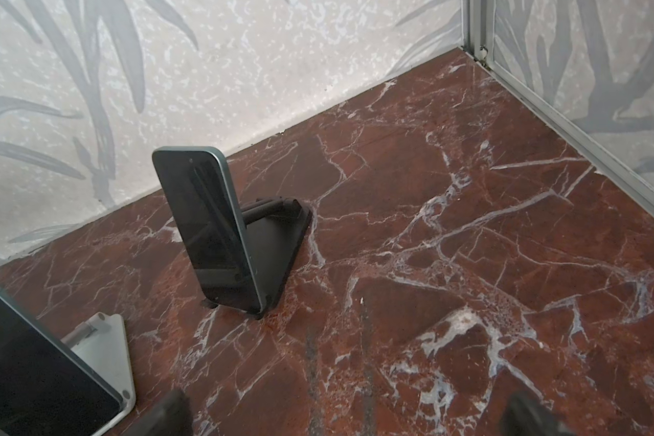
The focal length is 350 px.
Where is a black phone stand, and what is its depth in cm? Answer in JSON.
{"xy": [275, 218], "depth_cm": 39.2}
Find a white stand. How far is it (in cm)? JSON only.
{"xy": [97, 340], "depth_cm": 36.5}
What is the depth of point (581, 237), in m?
0.287
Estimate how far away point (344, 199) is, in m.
0.389
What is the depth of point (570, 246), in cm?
28.6
